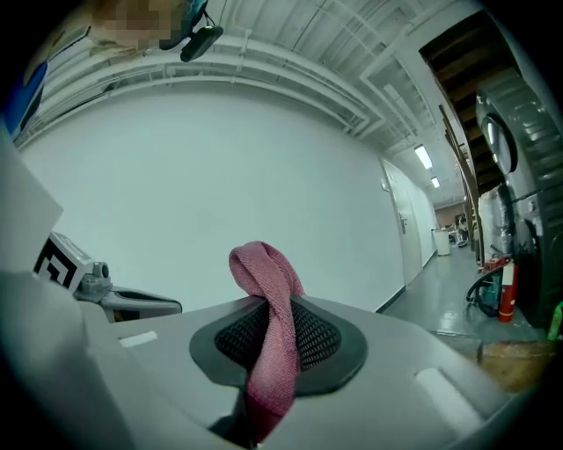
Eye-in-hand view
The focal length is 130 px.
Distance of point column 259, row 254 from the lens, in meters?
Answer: 0.109 m
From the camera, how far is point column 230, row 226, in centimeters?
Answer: 67.1 cm
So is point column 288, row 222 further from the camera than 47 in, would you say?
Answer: no
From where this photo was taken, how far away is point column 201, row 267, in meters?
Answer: 0.578 m
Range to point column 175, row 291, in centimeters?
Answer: 50.2 cm
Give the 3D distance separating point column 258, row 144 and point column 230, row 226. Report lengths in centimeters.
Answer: 61.7 cm
